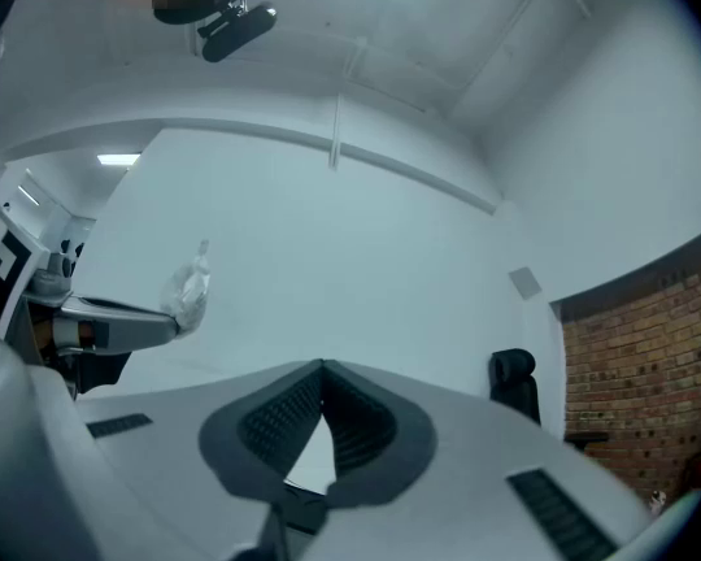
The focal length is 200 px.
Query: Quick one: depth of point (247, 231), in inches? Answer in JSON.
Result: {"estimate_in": 25.4}
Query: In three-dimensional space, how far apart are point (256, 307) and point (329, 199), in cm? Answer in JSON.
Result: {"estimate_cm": 54.1}
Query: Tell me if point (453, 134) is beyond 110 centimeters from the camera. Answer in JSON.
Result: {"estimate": true}
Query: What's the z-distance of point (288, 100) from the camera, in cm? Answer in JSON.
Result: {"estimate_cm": 91.3}
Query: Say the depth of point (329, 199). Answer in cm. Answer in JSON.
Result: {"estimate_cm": 81.1}
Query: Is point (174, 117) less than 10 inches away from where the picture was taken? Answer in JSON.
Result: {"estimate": false}
